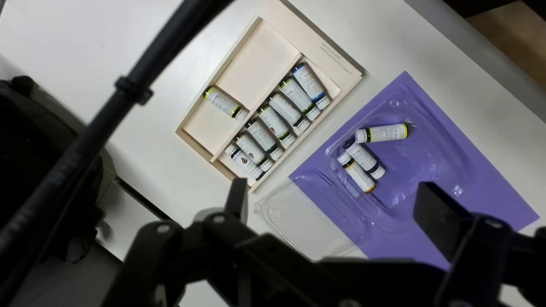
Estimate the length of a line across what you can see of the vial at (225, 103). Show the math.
True size ≈ 7.9 cm
Endpoints: (206, 90), (244, 117)
Apparent size = √((244 − 206)² + (117 − 90)²) = 47 px
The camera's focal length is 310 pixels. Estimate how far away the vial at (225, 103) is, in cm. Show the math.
Depth = focal length × true size / apparent size = 310 × 7.9 / 47 = 52.1 cm
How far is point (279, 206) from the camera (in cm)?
58.8
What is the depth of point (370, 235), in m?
0.572
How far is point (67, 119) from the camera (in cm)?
62.8
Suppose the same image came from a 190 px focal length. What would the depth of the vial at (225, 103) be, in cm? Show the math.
Depth = focal length × true size / apparent size = 190 × 7.9 / 47 = 31.9 cm
